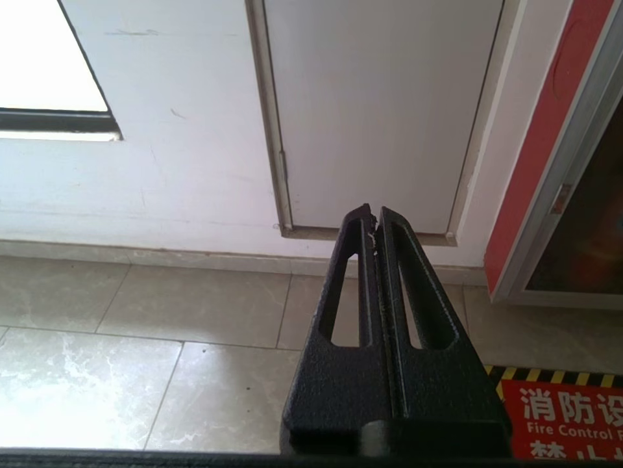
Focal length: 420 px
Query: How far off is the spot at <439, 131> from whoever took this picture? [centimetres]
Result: Roughly 106 cm
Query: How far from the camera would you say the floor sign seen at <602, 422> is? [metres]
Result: Roughly 1.07 m
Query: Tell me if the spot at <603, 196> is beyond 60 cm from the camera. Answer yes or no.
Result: Yes
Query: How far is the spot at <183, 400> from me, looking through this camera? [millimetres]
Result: Roughly 1206 mm
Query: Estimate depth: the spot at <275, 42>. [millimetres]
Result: Roughly 951 mm
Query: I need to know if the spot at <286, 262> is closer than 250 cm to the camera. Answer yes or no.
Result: Yes
